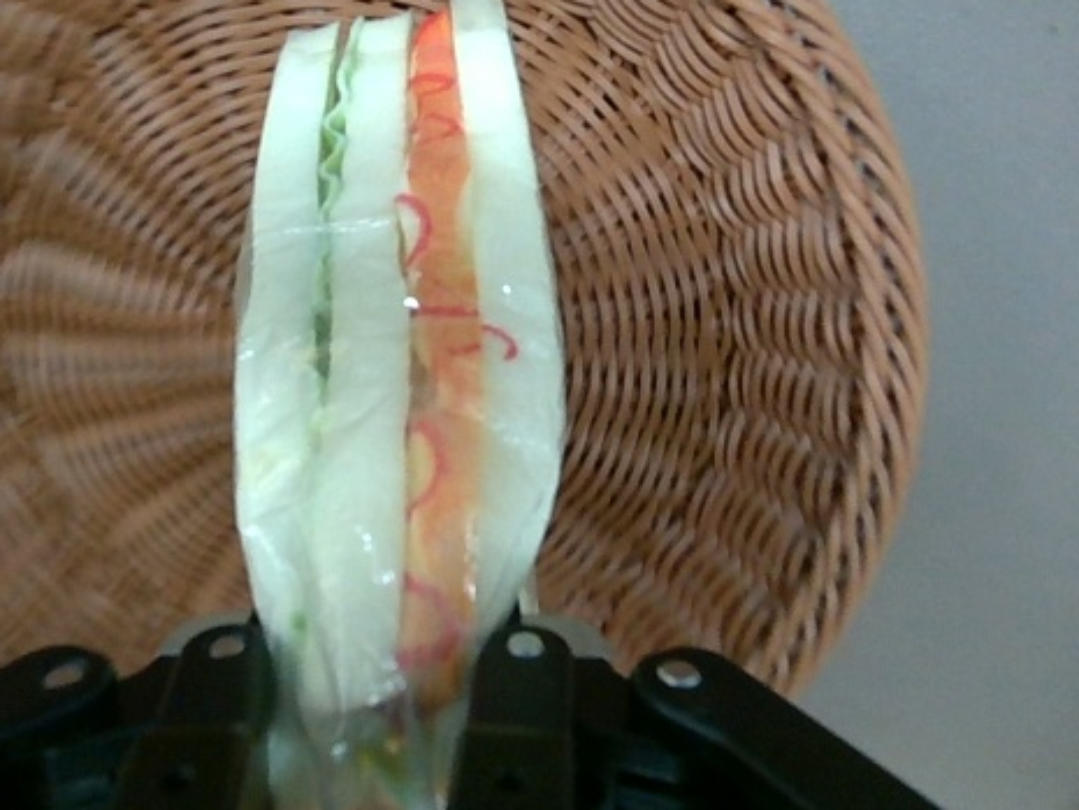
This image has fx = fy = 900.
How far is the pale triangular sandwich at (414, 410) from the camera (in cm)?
13.9
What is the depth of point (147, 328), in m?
0.269
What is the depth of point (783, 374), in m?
0.240
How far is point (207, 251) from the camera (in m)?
0.264
